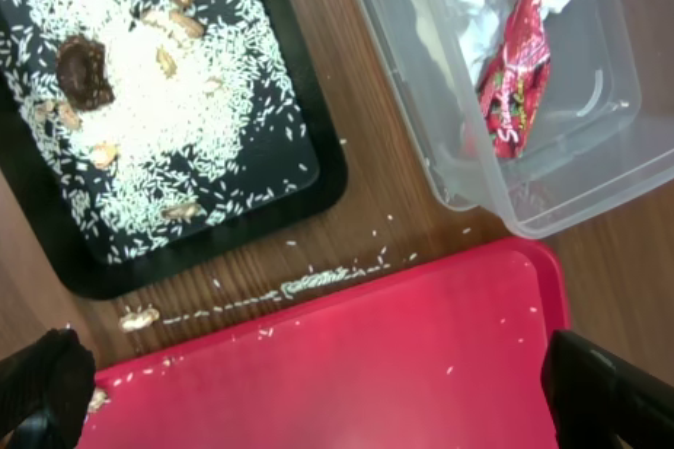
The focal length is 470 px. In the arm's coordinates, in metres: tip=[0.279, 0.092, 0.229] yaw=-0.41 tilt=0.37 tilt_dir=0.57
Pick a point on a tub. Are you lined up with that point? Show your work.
Tub: at (668, 143)
Where the gripper would land: (241, 185)
Offset right in the picture ≈ 0.263 m
Offset up in the picture ≈ 0.032 m
Picture right, in the arm's axes = (cos(yaw), sin(yaw)) = (cos(-0.41), sin(-0.41)) = (0.917, -0.399)
Picture up, in the arm's axes = (-sin(yaw), cos(yaw)) = (0.399, 0.917)
Move = offset right * picture right + offset up * picture up = 0.263 * (0.917, -0.399) + 0.032 * (0.399, 0.917) = (0.254, -0.076) m
New position = tip + move = (0.279, 0.092) + (0.254, -0.076) = (0.533, 0.016) m
Distance to move = sqrt(0.254^2 + (-0.076)^2) = 0.265 m
Lined up (within 0.02 m)? 0.265 >= 0.02, so no
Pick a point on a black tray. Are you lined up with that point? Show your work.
Black tray: at (310, 194)
Where the gripper would land: (241, 185)
Offset right in the picture ≈ 0.048 m
Offset up in the picture ≈ -0.008 m
Picture right, in the arm's axes = (cos(yaw), sin(yaw)) = (cos(-0.41), sin(-0.41)) = (0.917, -0.399)
Picture up, in the arm's axes = (-sin(yaw), cos(yaw)) = (0.399, 0.917)
Move = offset right * picture right + offset up * picture up = 0.048 * (0.917, -0.399) + (-0.008) * (0.399, 0.917) = (0.041, -0.026) m
New position = tip + move = (0.279, 0.092) + (0.041, -0.026) = (0.320, 0.066) m
Distance to move = sqrt(0.041^2 + (-0.026)^2) = 0.049 m
Lined up (within 0.02 m)? 0.049 >= 0.02, so no
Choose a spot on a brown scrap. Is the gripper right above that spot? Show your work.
Brown scrap: at (139, 317)
Where the gripper would land: (241, 185)
Offset right in the picture ≈ -0.073 m
Offset up in the picture ≈ -0.093 m
Picture right, in the arm's axes = (cos(yaw), sin(yaw)) = (cos(-0.41), sin(-0.41)) = (0.917, -0.399)
Picture up, in the arm's axes = (-sin(yaw), cos(yaw)) = (0.399, 0.917)
Move = offset right * picture right + offset up * picture up = -0.073 * (0.917, -0.399) + (-0.093) * (0.399, 0.917) = (-0.104, -0.056) m
New position = tip + move = (0.279, 0.092) + (-0.104, -0.056) = (0.175, 0.036) m
Distance to move = sqrt((-0.104)^2 + (-0.056)^2) = 0.118 m
Lined up (within 0.02 m)? 0.118 >= 0.02, so no
